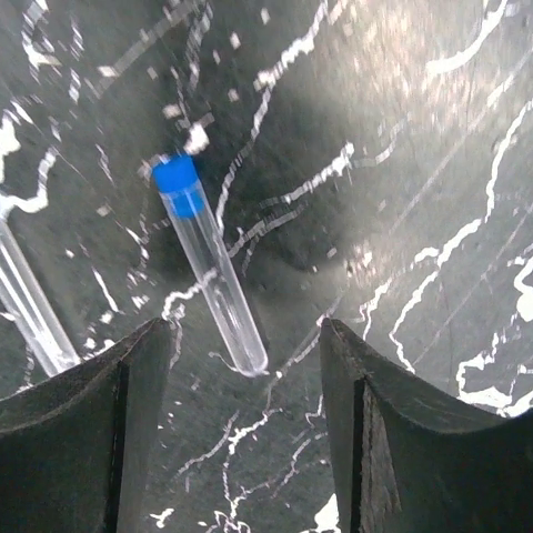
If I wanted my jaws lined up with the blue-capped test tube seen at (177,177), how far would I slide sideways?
0.019 metres to the left, approximately.
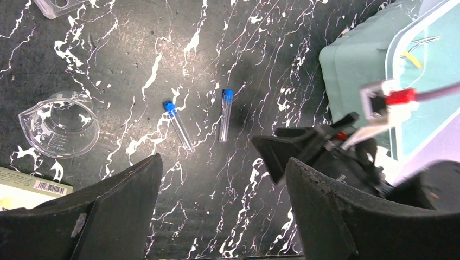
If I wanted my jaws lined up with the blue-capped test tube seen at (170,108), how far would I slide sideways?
0.072 metres to the left, approximately.
